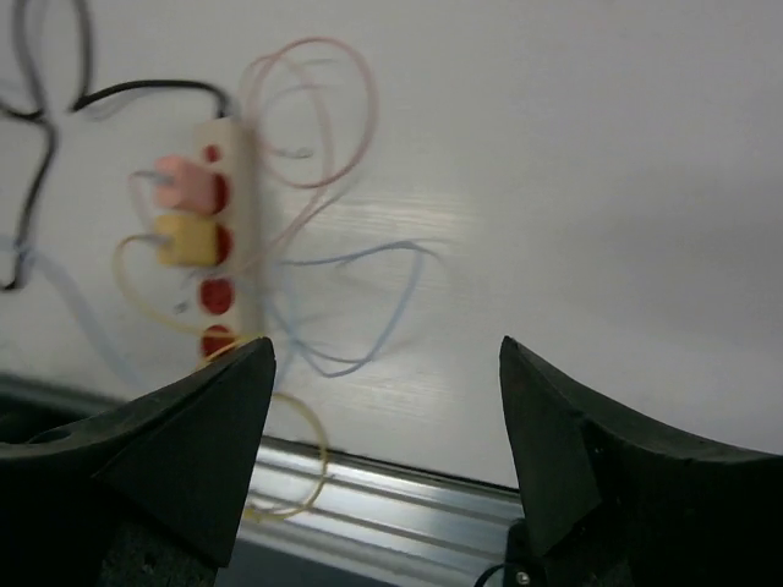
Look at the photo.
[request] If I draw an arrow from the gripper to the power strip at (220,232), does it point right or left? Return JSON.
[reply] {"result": "left"}
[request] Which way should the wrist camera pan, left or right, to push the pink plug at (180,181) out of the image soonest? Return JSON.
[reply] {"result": "right"}
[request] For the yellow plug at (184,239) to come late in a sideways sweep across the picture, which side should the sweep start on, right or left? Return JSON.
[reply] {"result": "right"}
